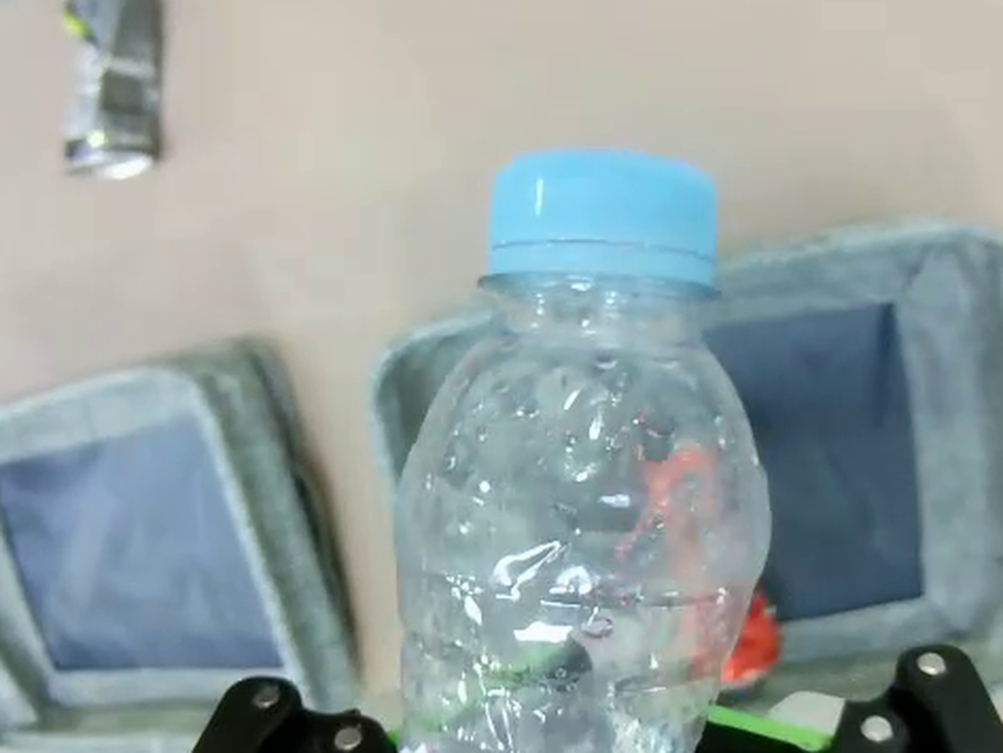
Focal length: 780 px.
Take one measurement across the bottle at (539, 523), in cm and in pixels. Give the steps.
Real size ≈ 4.9 cm
Opposite edges: (395, 526), (768, 519)
Size in pixels = √((768 − 395)² + (526 − 519)²) = 373 px
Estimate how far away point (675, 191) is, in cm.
9.2
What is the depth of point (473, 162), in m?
0.37
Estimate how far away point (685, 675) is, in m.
0.09
